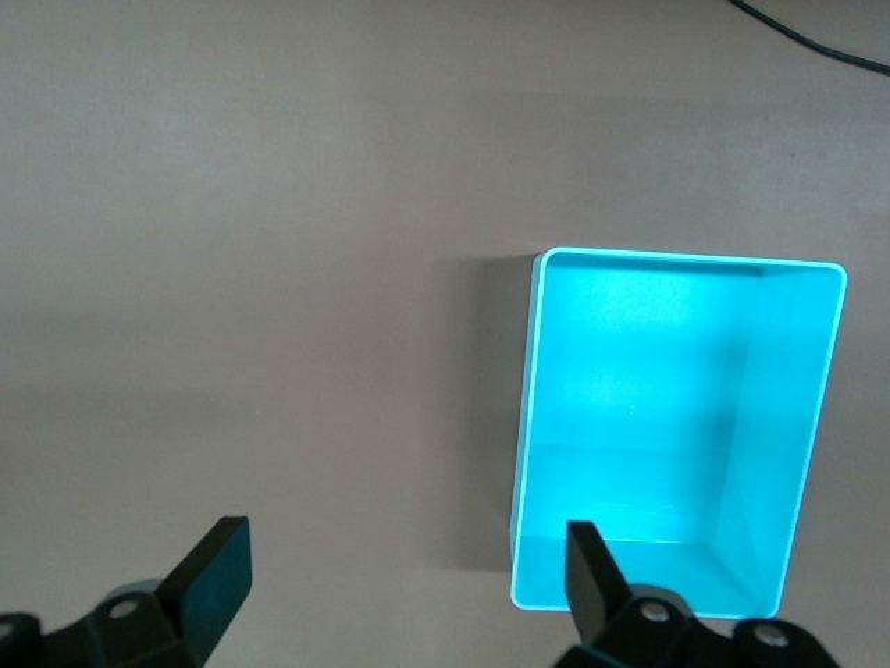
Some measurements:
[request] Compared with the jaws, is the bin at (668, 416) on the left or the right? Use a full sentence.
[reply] Horizontally, the bin at (668, 416) is offset from the gripper to the right.
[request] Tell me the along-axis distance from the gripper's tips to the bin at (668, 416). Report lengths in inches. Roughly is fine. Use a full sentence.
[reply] The remaining forward travel before the fingers are even with the bin at (668, 416) is 14 in.
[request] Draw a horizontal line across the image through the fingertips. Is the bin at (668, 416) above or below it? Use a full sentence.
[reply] The bin at (668, 416) appears above the fingertips in the image.
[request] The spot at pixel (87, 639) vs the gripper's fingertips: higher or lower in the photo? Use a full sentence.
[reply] The spot at pixel (87, 639) is lower in the photo.
